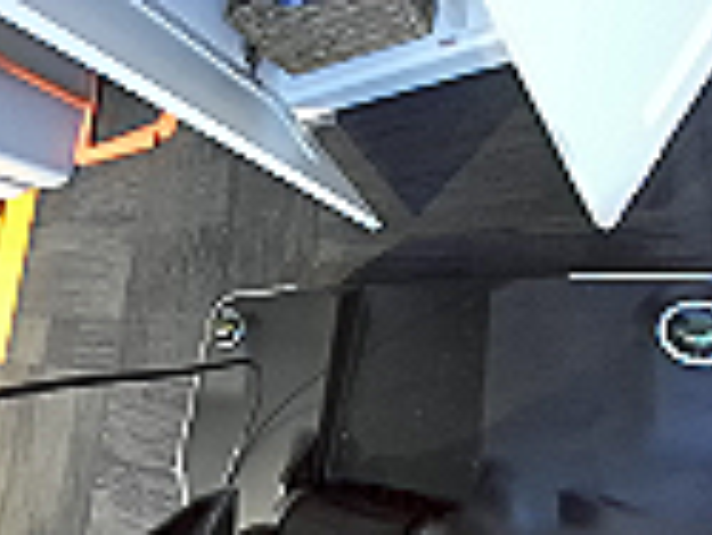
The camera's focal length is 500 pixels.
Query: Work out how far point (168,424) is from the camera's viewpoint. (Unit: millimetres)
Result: About 1073 millimetres
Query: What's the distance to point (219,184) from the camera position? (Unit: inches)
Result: About 46.3 inches
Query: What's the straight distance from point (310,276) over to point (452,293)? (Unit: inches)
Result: About 16.8 inches
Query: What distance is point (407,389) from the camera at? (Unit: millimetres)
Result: About 588 millimetres
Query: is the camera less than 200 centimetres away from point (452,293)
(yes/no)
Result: Yes
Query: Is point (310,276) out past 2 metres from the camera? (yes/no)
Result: No
